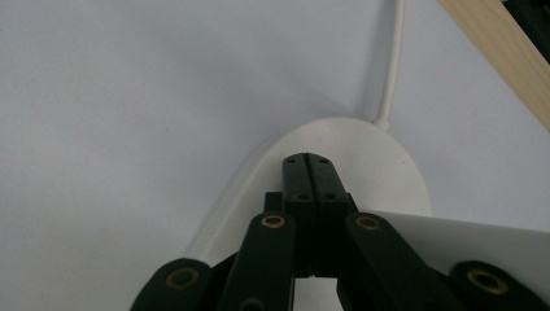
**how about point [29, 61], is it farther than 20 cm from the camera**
no

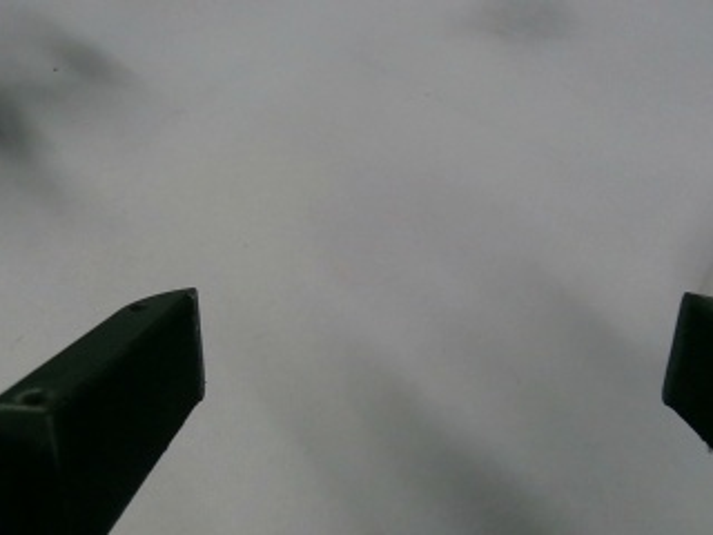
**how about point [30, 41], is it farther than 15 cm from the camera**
yes

